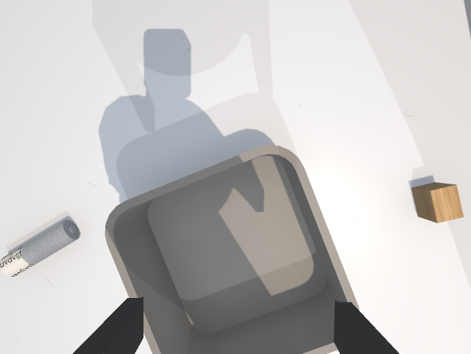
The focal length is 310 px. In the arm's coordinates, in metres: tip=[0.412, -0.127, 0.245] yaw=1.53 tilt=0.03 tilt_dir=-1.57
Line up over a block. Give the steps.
Block: at (437, 202)
Where the gripper would land: (245, 233)
Offset right in the picture ≈ 0.155 m
Offset up in the picture ≈ 0.034 m
Picture right, in the arm's axes = (cos(yaw), sin(yaw)) = (cos(1.53), sin(1.53)) = (0.041, 0.999)
Picture up, in the arm's axes = (-sin(yaw), cos(yaw)) = (-0.999, 0.041)
Move = offset right · picture right + offset up · picture up = 0.155 · (0.041, 0.999) + 0.034 · (-0.999, 0.041) = (-0.028, 0.156) m
Target = tip + move = (0.412, -0.127) + (-0.028, 0.156) = (0.384, 0.029) m
Length of the move = √((-0.028)² + 0.156²) = 0.158 m
Already lined up (within 0.02 m)? 0.158 ≥ 0.02, so no
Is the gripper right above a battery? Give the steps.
Battery: at (40, 248)
Where the gripper would land: (245, 233)
Offset right in the picture ≈ -0.183 m
Offset up in the picture ≈ -0.013 m
Picture right, in the arm's axes = (cos(yaw), sin(yaw)) = (cos(1.53), sin(1.53)) = (0.041, 0.999)
Picture up, in the arm's axes = (-sin(yaw), cos(yaw)) = (-0.999, 0.041)
Move = offset right · picture right + offset up · picture up = -0.183 · (0.041, 0.999) + (-0.013) · (-0.999, 0.041) = (0.005, -0.183) m
Target = tip + move = (0.412, -0.127) + (0.005, -0.183) = (0.417, -0.310) m
Length of the move = √(0.005² + (-0.183)²) = 0.183 m
Lined up (within 0.02 m)? 0.183 ≥ 0.02, so no
